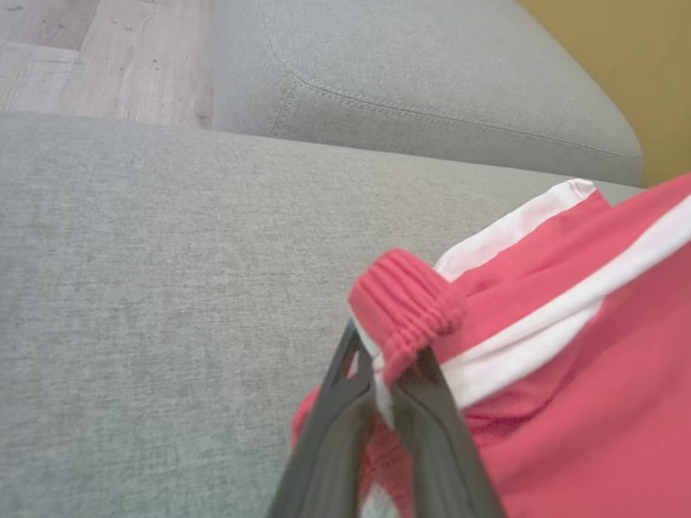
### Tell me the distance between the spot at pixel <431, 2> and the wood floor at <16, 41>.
0.82 meters.

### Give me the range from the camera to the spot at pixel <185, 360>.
0.14 meters.

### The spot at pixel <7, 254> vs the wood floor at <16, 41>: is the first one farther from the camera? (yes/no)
No.

